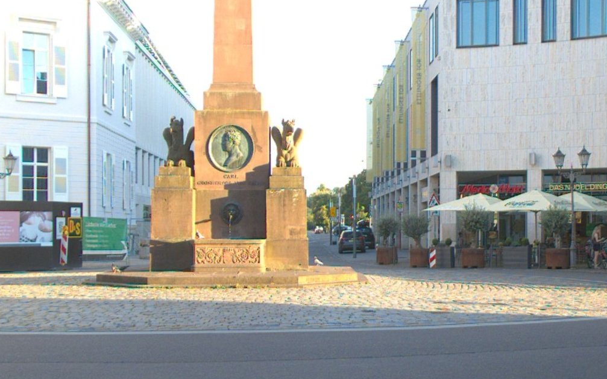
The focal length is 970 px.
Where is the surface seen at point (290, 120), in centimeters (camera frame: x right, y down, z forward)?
(-29, -158, 2381)

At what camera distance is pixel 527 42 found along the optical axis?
48.0 meters

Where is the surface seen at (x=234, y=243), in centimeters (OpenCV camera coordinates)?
(-155, 116, 2219)

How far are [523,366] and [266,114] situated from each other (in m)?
13.8

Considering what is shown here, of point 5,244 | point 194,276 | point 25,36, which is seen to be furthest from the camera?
point 25,36

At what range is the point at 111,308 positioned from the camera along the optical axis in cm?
1696

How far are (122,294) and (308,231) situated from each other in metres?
4.89

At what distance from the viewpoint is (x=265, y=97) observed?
24.2 m

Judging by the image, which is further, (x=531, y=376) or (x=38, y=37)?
(x=38, y=37)

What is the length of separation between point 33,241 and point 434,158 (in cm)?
2104

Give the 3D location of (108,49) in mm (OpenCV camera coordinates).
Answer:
(-10161, -7009, 52463)

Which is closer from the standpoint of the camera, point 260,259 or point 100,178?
point 260,259

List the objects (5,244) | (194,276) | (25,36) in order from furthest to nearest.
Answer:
(25,36) → (5,244) → (194,276)

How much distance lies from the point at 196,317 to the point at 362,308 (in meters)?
2.97

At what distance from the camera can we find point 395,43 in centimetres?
6525

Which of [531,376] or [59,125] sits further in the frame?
[59,125]

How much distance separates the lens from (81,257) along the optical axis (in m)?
40.3

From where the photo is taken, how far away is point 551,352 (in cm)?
1129

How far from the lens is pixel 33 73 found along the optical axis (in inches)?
1918

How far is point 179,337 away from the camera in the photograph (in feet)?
42.4

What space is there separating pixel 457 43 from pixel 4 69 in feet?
72.7

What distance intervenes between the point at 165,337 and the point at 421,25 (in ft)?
146

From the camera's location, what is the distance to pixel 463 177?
55.1 m
